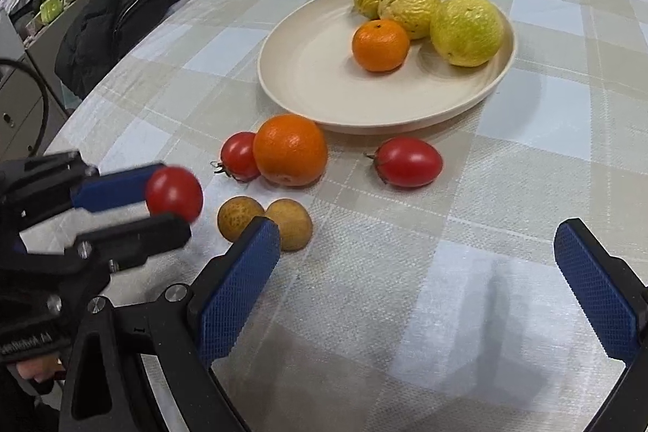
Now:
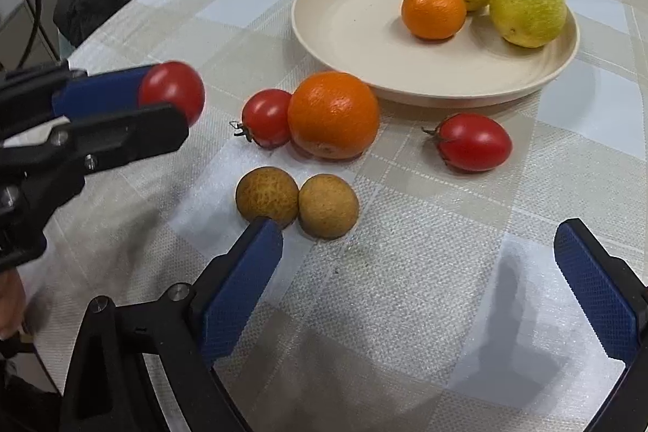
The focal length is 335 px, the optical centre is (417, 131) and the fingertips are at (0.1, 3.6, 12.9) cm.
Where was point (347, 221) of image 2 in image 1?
[301, 236]
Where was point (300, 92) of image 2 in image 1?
[260, 133]
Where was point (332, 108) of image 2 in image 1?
[282, 145]
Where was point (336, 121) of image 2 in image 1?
[286, 156]
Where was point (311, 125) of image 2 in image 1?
[268, 160]
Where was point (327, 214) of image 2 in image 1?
[283, 231]
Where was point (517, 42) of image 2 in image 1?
[457, 64]
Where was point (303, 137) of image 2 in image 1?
[265, 170]
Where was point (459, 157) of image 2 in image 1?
[396, 176]
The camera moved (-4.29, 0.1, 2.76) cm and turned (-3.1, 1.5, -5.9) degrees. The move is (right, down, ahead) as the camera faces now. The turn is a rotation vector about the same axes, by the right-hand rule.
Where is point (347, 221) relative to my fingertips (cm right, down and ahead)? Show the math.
In image 1: (301, 236)
Lens distortion: too large to triangulate
Depth ≈ 14.8 cm
Right of the camera ≈ -3.2 cm
Down from the camera ≈ 4.2 cm
From the fingertips = (right, down, depth) − fingertips = (-3.2, 4.2, 14.8) − (0.1, 3.6, 12.9) = (-3.3, 0.6, 1.9) cm
Is that point where the fingertips would close? no
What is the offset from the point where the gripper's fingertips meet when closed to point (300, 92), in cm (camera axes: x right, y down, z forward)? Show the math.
In image 1: (260, 133)
Lens distortion: too large to triangulate
Depth ≈ 16.2 cm
Right of the camera ≈ -5.9 cm
Down from the camera ≈ -2.0 cm
From the fingertips = (right, down, depth) − fingertips = (-5.9, -2.0, 16.2) − (0.1, 3.6, 12.9) = (-6.0, -5.6, 3.3) cm
Is that point where the fingertips would close? no
